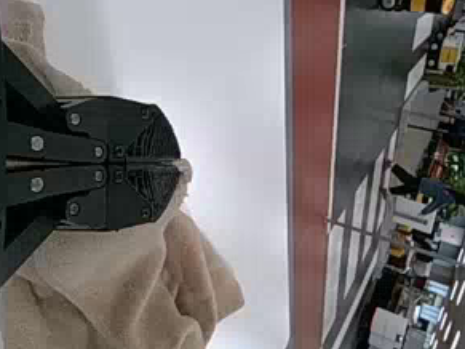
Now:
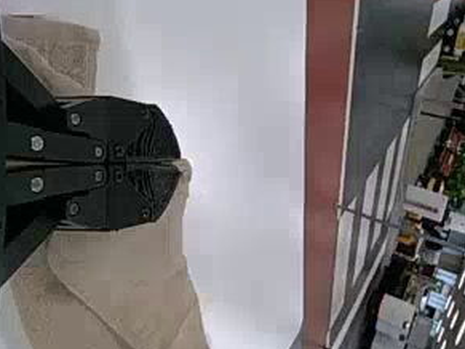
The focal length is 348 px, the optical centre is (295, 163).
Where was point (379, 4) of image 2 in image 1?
[363, 19]
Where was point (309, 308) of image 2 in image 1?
[300, 322]
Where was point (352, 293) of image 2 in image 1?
[344, 307]
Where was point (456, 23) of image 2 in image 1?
[439, 37]
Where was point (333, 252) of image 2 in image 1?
[323, 264]
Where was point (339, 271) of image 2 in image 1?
[330, 283]
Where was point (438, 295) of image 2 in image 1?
[431, 307]
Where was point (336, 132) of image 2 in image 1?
[324, 144]
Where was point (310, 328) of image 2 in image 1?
[302, 343]
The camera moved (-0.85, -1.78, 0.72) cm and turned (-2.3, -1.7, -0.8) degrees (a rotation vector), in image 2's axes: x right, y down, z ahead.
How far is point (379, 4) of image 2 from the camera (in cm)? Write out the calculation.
In image 1: (363, 19)
Lens distortion: small
With the camera's turn undone = (363, 19) rotated by (2.3, 1.7, 0.8) degrees = (377, 2)
Parallax in x = 377 - 379 = -2 px, too small to triangulate
Estimated depth ≈ 340.5 cm
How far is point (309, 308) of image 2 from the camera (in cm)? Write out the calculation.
In image 1: (300, 322)
Lens distortion: small
With the camera's turn undone = (300, 322) rotated by (2.3, 1.7, 0.8) degrees = (308, 306)
Parallax in y = 306 - 308 = -2 px, too small to triangulate
Estimated depth ≈ 402.7 cm
